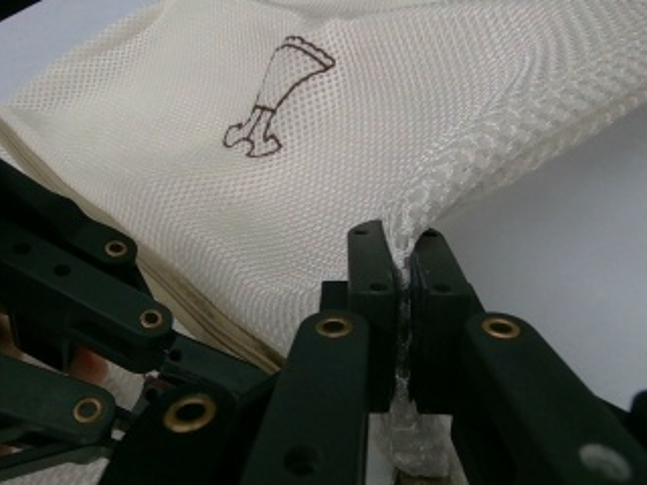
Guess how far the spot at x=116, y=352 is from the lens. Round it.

5 inches

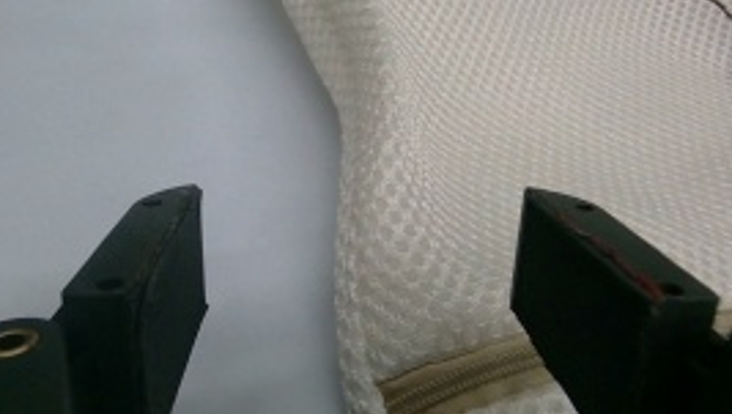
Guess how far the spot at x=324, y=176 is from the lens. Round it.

7 inches

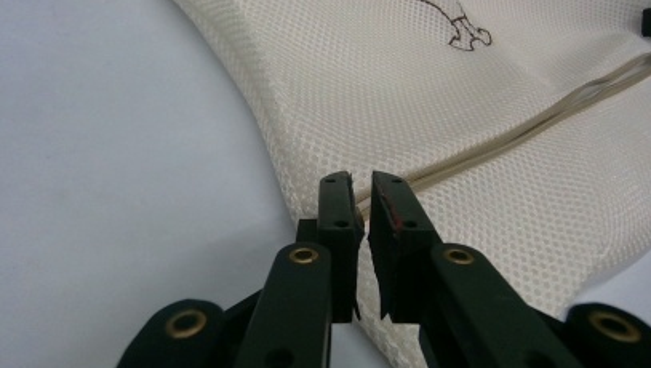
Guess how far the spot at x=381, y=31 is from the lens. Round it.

9 inches

